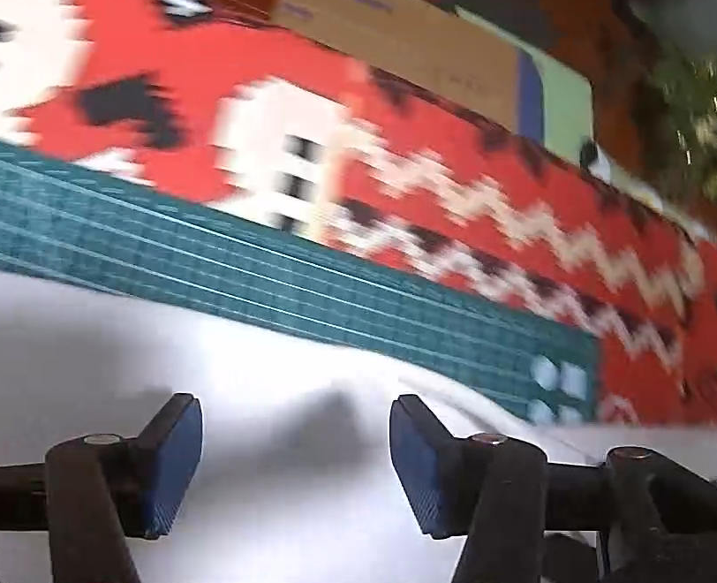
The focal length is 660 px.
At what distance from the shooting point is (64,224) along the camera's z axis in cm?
19.8

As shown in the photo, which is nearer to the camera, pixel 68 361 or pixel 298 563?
pixel 68 361

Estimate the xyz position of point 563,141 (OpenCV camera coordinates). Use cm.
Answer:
(34.6, -24.5, 104.1)

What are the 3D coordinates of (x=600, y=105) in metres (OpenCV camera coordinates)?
(0.463, -0.344, 1.151)

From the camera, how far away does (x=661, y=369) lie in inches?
12.92

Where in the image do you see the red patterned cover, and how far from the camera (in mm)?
(18, 58), 202 mm

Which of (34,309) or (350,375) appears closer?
(34,309)

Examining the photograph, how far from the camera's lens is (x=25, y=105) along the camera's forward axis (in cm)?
20.1

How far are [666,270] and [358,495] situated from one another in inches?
9.28

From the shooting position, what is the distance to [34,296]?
17.4 cm

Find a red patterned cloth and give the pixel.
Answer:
(159, 67)

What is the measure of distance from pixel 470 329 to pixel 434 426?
147 millimetres

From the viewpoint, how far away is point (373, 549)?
211mm

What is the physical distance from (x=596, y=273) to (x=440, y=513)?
23.8 cm

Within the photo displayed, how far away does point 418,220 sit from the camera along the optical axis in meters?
0.272

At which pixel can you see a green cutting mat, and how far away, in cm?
(212, 253), 22.3 cm

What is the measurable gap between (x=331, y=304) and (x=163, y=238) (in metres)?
0.065

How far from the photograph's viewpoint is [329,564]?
203 millimetres

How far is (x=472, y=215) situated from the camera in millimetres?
287
